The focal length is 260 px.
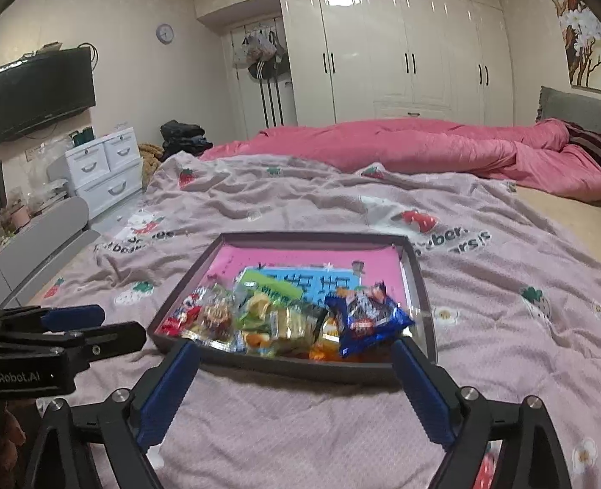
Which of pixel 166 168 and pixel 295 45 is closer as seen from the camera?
pixel 166 168

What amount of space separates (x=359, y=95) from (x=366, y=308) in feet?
8.491

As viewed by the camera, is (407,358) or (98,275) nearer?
(407,358)

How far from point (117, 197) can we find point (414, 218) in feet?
5.031

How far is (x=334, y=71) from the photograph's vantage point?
2149mm

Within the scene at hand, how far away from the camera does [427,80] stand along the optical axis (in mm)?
1963

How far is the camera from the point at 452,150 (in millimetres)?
695

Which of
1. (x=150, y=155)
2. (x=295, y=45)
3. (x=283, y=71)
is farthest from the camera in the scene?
(x=283, y=71)

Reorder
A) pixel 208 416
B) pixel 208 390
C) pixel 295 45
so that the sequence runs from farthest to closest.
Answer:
pixel 295 45 → pixel 208 390 → pixel 208 416

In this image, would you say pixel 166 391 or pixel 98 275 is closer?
pixel 166 391

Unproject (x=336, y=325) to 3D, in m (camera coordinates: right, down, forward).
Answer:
(0.035, 0.076, 0.237)

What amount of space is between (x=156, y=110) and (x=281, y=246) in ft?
7.310

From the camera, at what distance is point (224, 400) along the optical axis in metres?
0.203

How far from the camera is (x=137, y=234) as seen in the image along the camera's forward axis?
50.2cm

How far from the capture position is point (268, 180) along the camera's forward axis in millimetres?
633

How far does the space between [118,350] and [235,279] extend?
0.251m

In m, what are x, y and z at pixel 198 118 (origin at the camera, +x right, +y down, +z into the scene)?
(-1.090, -1.394, 2.451)

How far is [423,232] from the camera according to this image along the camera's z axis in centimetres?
39.8

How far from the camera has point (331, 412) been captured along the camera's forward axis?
188 mm

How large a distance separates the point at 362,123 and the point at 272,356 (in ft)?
4.217

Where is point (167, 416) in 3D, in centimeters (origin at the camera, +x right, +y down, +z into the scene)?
(-4.6, 5.8, 6.7)

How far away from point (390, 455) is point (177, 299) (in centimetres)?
29.9

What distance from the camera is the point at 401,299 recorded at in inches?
11.53
